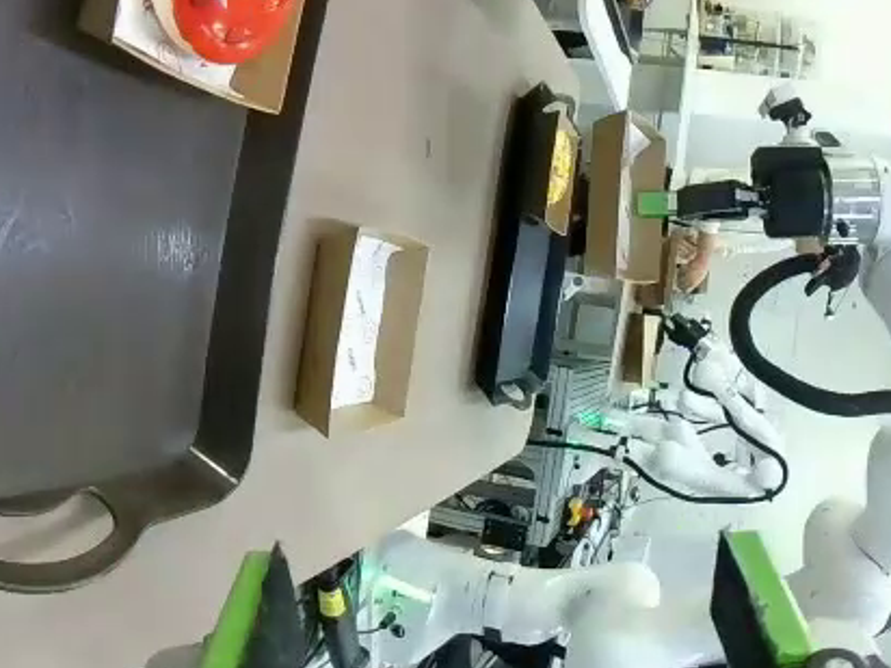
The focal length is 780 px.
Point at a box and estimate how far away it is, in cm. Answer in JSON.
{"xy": [405, 266], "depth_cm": 62.0}
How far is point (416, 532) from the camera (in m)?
1.160
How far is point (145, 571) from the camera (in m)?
0.365
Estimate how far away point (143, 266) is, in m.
0.341
